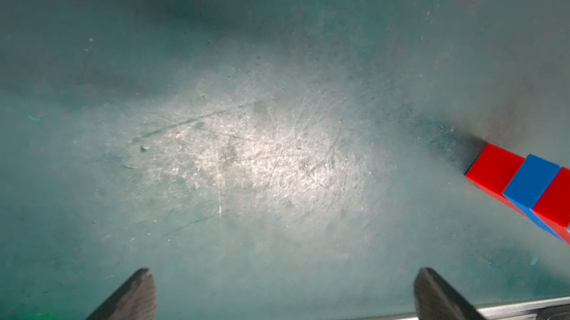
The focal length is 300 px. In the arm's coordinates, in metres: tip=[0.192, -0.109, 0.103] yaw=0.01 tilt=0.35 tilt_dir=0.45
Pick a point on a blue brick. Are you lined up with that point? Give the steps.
Blue brick: at (532, 178)
Going straight down, the gripper lands at: (235, 163)
Error right in the image ≈ 0.180 m
Error up in the image ≈ -0.015 m
Image right, in the arm's axes = (cos(yaw), sin(yaw)) = (cos(0.01), sin(0.01)) = (1.000, 0.010)
Image up, in the arm's axes = (-sin(yaw), cos(yaw)) = (-0.010, 1.000)
Move = error right · image right + error up · image up = 0.180 · (1.000, 0.010) + (-0.015) · (-0.010, 1.000) = (0.180, -0.013) m
New position = tip + move = (0.192, -0.109) + (0.180, -0.013) = (0.372, -0.122) m
Length of the move = √(0.180² + (-0.013)²) = 0.180 m
Lined up (within 0.02 m)? 0.180 ≥ 0.02, so no
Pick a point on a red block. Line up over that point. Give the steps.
Red block: at (496, 165)
Going straight down, the gripper lands at: (235, 163)
Error right in the image ≈ 0.191 m
Error up in the image ≈ -0.022 m
Image right, in the arm's axes = (cos(yaw), sin(yaw)) = (cos(0.01), sin(0.01)) = (1.000, 0.010)
Image up, in the arm's axes = (-sin(yaw), cos(yaw)) = (-0.010, 1.000)
Move = error right · image right + error up · image up = 0.191 · (1.000, 0.010) + (-0.022) · (-0.010, 1.000) = (0.191, -0.020) m
New position = tip + move = (0.192, -0.109) + (0.191, -0.020) = (0.383, -0.129) m
Length of the move = √(0.191² + (-0.020)²) = 0.192 m
Already lined up (within 0.02 m)? 0.192 ≥ 0.02, so no
